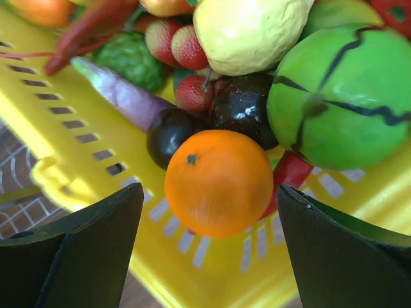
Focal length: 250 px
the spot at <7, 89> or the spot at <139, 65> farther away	the spot at <139, 65>
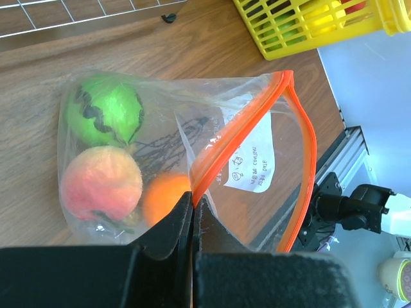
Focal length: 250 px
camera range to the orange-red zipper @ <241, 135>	136 millimeters
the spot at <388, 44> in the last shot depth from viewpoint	568 millimeters
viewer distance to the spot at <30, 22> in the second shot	286 millimeters
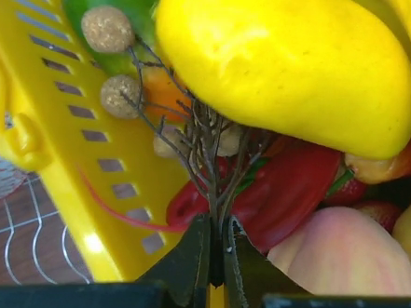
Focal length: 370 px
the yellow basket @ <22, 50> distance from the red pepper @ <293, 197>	149 millimeters
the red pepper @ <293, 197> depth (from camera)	169 millimeters
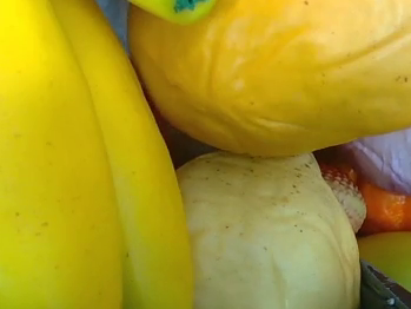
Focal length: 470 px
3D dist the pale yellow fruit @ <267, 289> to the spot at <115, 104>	51 millimeters
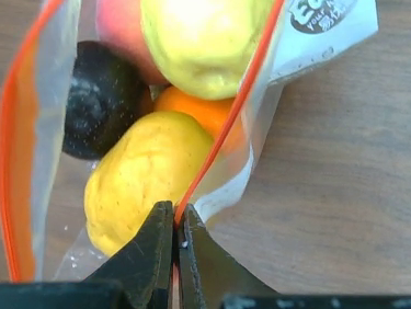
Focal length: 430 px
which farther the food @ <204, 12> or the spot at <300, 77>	the spot at <300, 77>
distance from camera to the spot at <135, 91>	228 millimeters
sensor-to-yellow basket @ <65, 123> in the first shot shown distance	189 millimeters
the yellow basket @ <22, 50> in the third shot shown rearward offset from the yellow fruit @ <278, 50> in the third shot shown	60 millimeters
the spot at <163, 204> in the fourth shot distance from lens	91 millimeters
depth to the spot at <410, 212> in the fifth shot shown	316 millimeters
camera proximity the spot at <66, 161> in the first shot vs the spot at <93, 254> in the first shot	the spot at <93, 254> in the first shot
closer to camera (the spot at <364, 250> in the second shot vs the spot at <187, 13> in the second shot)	the spot at <187, 13> in the second shot
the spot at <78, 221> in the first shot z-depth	88 millimeters
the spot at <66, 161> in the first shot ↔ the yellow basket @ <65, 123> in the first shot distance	42 millimeters
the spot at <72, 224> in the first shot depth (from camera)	85 millimeters
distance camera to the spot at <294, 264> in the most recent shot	340 millimeters
